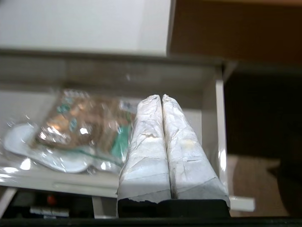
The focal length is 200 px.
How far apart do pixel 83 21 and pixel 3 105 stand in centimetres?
35.9

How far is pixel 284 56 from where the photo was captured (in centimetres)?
38.9

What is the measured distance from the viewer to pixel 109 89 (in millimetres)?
638

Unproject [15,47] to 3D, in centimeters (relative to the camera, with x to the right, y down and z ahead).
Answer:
(-30.8, -14.9, 44.1)

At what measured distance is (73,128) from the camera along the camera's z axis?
0.527 m

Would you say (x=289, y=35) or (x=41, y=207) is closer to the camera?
(x=289, y=35)

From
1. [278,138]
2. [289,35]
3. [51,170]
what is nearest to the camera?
[289,35]

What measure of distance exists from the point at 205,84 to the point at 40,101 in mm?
475

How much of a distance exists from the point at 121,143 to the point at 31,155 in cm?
23.2

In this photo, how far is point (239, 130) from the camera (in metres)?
1.000

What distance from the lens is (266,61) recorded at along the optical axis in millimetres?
409

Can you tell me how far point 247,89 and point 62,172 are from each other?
38.43 inches

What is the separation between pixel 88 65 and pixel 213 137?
0.353 metres

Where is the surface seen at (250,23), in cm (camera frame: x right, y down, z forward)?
(15.8, -14.3, 32.6)

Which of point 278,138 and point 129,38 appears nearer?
point 129,38

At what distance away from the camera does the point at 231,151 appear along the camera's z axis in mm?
968

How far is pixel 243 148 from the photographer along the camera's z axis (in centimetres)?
97.2

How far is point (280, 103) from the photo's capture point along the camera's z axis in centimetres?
104.7

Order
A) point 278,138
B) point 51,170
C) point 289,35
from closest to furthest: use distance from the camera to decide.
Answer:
point 289,35 → point 51,170 → point 278,138

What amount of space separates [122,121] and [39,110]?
247 millimetres

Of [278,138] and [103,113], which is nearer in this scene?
[103,113]

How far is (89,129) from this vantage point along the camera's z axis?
0.528 m

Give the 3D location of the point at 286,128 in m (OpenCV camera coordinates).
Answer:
(0.665, 0.072, 1.005)
